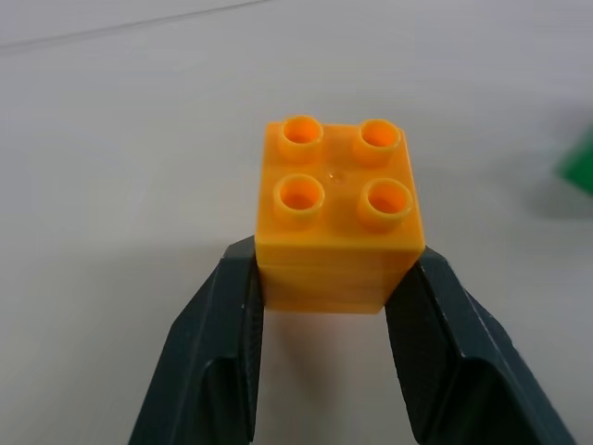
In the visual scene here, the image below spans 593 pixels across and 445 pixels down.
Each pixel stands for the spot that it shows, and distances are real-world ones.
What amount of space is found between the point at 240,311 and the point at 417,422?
41 millimetres

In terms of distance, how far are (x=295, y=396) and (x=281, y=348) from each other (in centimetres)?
1.2

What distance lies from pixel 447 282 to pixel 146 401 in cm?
5.7

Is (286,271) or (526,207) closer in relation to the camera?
(286,271)

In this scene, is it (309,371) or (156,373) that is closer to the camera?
(156,373)

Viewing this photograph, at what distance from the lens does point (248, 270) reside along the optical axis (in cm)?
7.5

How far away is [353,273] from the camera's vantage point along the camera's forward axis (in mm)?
78

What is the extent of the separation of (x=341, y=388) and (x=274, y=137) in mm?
62

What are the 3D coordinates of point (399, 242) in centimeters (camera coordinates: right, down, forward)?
(2.0, 0.4, 7.1)

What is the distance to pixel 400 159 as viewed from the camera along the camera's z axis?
0.272 ft

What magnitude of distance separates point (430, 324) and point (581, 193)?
0.132 m

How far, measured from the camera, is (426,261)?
7.7cm

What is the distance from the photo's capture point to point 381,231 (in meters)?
0.071

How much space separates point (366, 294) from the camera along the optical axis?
8.6 centimetres

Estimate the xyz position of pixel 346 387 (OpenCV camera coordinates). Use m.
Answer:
(0.012, 0.039, 0.087)

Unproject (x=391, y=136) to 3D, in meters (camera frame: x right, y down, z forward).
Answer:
(0.022, -0.020, 0.084)

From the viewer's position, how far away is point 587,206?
147 millimetres

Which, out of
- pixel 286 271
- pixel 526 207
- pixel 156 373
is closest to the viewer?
pixel 156 373

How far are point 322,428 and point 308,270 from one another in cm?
3.8

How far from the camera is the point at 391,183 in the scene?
7.4 centimetres

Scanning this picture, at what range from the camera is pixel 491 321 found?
0.209 ft

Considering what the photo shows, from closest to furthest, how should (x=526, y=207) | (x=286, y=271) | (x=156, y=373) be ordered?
(x=156, y=373) → (x=286, y=271) → (x=526, y=207)

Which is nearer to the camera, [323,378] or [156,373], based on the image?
[156,373]
